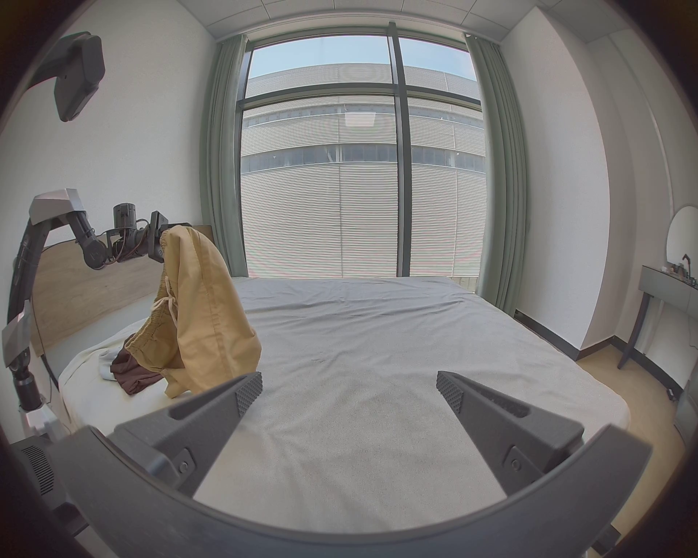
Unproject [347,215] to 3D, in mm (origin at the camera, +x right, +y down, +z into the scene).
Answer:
(-6, -527, 1524)

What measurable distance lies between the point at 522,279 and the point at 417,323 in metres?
1.364

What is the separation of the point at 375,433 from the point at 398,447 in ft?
0.178

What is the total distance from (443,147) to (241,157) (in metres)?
1.771

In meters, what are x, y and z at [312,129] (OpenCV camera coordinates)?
(-0.305, -1.287, 1.337)

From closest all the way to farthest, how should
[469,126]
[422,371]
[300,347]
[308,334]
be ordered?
[422,371] → [300,347] → [308,334] → [469,126]

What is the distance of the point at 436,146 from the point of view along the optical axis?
1270mm

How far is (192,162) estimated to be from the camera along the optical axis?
1.142 m

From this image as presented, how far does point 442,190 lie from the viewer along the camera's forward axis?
1349mm

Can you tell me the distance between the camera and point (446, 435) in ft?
0.906

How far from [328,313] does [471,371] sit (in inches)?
24.07

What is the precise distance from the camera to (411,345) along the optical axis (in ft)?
1.969

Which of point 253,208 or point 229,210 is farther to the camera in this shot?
point 253,208

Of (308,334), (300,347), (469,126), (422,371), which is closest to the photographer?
(422,371)

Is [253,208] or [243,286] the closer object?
[243,286]

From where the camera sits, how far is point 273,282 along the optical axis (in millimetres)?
1387

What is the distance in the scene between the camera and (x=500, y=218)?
4.007 ft

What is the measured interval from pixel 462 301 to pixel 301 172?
60.45 inches

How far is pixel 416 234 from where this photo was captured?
4.730 feet

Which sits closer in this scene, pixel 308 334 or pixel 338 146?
pixel 308 334

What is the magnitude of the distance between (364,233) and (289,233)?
0.641 metres

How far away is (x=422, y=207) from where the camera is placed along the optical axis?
1391 mm

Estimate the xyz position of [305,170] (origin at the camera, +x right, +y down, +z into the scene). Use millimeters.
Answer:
(-360, -913, 1430)
